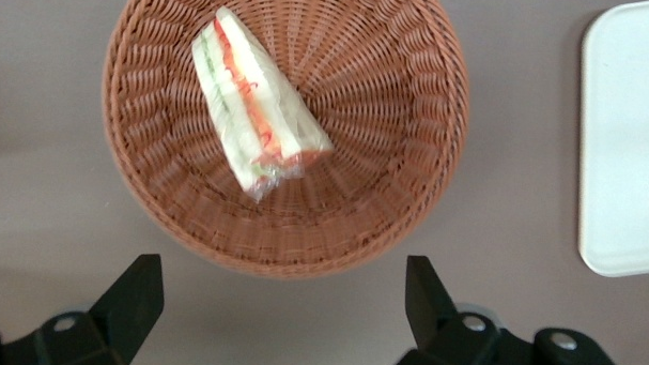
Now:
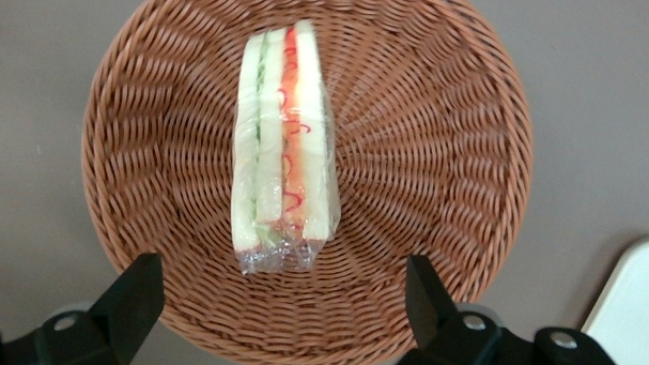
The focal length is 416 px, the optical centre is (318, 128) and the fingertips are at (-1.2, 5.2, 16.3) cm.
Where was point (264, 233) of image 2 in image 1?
[258, 168]
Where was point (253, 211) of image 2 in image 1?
[244, 159]
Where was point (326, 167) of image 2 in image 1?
[280, 104]
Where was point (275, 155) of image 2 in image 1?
[242, 114]
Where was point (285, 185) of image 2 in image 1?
[258, 131]
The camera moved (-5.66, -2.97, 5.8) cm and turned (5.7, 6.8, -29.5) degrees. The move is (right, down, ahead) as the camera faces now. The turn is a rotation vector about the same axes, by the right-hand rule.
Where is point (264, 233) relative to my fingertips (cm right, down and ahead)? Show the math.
In image 1: (258, 168)
Lens distortion: small
With the camera's turn undone = (258, 168) rotated by (-5.7, -6.8, 29.5) degrees = (185, 161)
Disparity in x = 185 - 264 = -79 px
Pixels from centre = 185 - 318 = -133 px
Depth = (focal length · move right - pixels from centre · move ahead) / disparity = (416 · (-5.66) - (-133) · 5.8) / (-79) = (-2354.56 - (-771.4)) / (-79) = -1583.16 / (-79) = 20.0 cm
Right of the camera = (x - centre x) · depth / focal length = (264 - 318) · 20.0 / 416 = -2.6 cm
Down from the camera = (y - centre y) · depth / focal length = (233 - 128) · 20.0 / 416 = 5.0 cm
Offset = (right, down, depth) - fingertips = (-2.6, 5.0, 20.0) - (-1.2, 5.2, 16.3) = (-1.4, -0.2, 3.7) cm
Is that point where the fingertips would close? no
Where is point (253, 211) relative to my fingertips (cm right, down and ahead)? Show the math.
In image 1: (244, 159)
Lens distortion: small
With the camera's turn undone = (244, 159) rotated by (-5.7, -6.8, 29.5) degrees = (176, 146)
Disparity in x = 176 - 253 = -77 px
Pixels from centre = 176 - 318 = -142 px
Depth = (focal length · move right - pixels from centre · move ahead) / disparity = (416 · (-5.66) - (-142) · 5.8) / (-77) = (-2354.56 - (-823.6)) / (-77) = -1530.96 / (-77) = 19.9 cm
Right of the camera = (x - centre x) · depth / focal length = (253 - 318) · 19.9 / 416 = -3.1 cm
Down from the camera = (y - centre y) · depth / focal length = (211 - 128) · 19.9 / 416 = 4.0 cm
Offset = (right, down, depth) - fingertips = (-3.1, 4.0, 19.9) - (-1.2, 5.2, 16.3) = (-1.9, -1.2, 3.6) cm
Is that point where the fingertips would close? no
